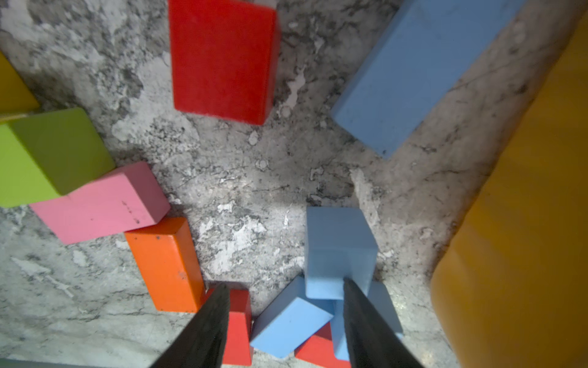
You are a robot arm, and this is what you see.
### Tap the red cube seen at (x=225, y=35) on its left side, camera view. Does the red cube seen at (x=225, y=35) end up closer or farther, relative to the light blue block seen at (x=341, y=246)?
closer

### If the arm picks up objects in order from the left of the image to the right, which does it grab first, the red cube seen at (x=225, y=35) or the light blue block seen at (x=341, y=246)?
the red cube

